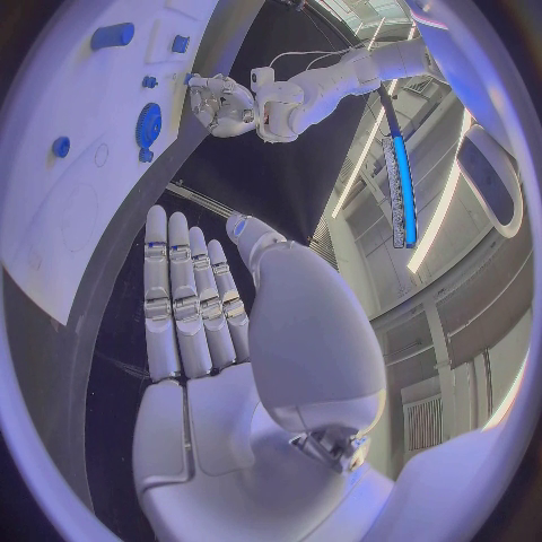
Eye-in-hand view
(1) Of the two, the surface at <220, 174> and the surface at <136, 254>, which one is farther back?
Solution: surface at <220, 174>
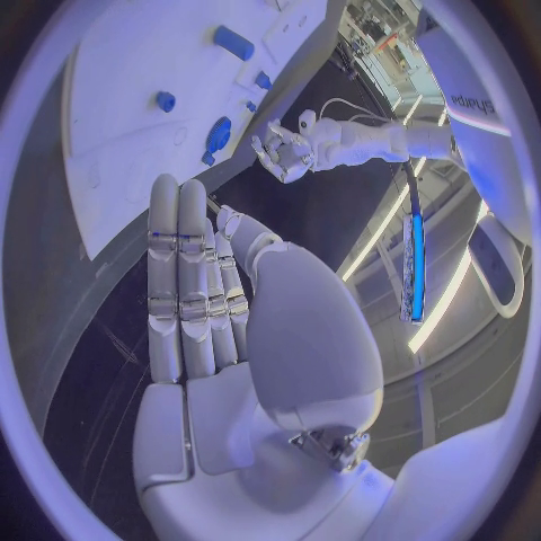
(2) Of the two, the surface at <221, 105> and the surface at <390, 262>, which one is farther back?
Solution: surface at <390, 262>
